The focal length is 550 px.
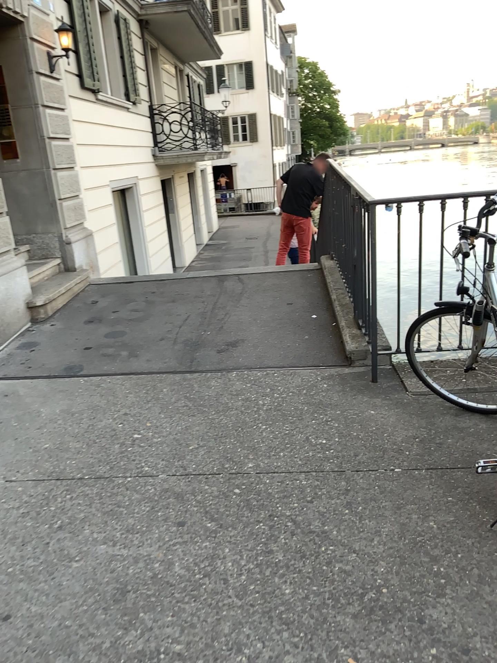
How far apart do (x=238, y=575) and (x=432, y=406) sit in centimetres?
160

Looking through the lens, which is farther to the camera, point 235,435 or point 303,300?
point 303,300

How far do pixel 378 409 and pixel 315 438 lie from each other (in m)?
0.47

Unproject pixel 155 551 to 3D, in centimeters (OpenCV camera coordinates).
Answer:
(-36, 84, 208)

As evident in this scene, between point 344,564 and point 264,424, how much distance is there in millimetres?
1138

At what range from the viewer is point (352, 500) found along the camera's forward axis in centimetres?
232

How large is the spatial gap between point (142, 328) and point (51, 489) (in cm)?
224

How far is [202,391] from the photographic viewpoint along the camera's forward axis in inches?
139

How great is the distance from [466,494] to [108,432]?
1.83 metres

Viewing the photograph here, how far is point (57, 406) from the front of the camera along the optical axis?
340cm

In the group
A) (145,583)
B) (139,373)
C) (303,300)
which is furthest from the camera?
(303,300)

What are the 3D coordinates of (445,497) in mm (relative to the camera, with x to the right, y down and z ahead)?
(813, 696, 2289)

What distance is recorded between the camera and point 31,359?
420 cm

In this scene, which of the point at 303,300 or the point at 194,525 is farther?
the point at 303,300

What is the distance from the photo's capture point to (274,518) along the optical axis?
2234mm

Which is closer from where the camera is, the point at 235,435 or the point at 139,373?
the point at 235,435

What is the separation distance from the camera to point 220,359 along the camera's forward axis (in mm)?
3961

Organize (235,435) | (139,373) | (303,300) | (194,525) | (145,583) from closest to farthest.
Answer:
(145,583) → (194,525) → (235,435) → (139,373) → (303,300)

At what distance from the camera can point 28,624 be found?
179cm

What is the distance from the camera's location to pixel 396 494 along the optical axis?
2332mm

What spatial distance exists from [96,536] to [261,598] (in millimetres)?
746

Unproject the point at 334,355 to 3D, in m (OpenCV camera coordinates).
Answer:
(0.61, 0.18, 3.97)

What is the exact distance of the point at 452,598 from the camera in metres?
1.78
